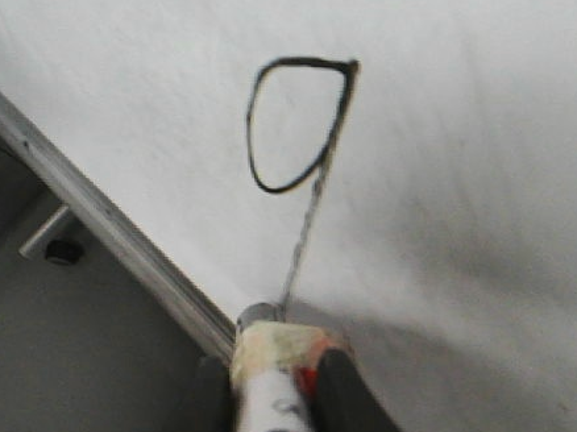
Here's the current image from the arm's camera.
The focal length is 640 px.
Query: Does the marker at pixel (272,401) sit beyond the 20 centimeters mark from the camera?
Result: No
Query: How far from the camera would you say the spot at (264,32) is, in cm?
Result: 18.8 centimeters
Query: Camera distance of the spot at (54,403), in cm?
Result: 131.3 centimeters
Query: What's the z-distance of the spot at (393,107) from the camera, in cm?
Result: 16.7 centimeters
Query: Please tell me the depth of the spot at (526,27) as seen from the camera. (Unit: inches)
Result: 5.5 inches
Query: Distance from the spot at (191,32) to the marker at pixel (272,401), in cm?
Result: 14.5 centimeters
